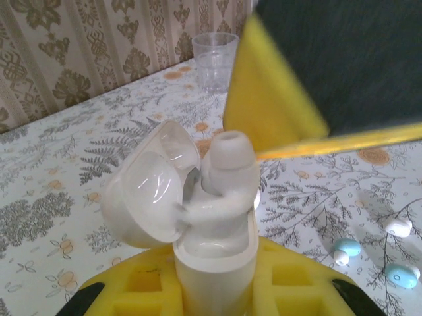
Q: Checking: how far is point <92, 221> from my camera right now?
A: about 0.268 meters
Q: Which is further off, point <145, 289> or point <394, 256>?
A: point <394, 256>
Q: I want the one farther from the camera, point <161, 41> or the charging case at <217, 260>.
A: point <161, 41>
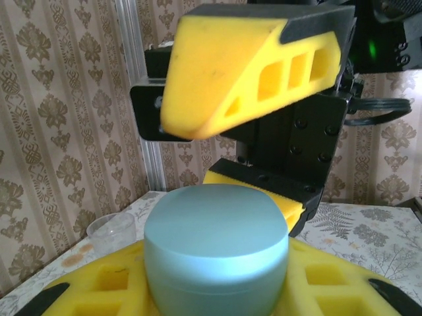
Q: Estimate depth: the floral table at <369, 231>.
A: about 0.511 meters
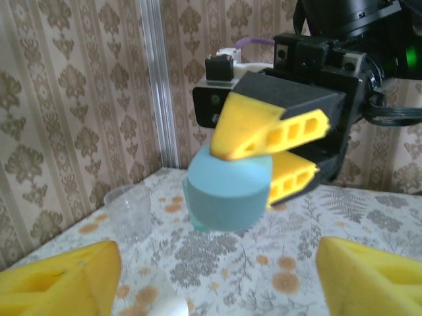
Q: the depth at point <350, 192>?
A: about 0.607 meters
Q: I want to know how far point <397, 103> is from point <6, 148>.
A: about 0.796 meters
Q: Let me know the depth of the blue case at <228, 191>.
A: about 0.112 meters
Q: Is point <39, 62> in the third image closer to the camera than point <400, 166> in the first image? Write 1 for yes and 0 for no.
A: 0
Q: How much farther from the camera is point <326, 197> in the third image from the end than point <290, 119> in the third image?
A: 0.158 meters
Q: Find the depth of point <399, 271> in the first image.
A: about 0.206 meters
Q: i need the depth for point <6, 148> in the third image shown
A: about 0.442 meters
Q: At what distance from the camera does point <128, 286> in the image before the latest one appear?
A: about 0.060 meters
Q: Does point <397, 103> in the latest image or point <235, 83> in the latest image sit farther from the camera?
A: point <397, 103> in the latest image
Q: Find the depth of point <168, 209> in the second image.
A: about 0.072 meters
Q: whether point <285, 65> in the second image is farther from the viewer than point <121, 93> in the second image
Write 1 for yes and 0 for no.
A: 0
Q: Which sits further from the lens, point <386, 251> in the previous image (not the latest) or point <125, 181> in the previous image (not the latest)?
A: point <125, 181> in the previous image (not the latest)
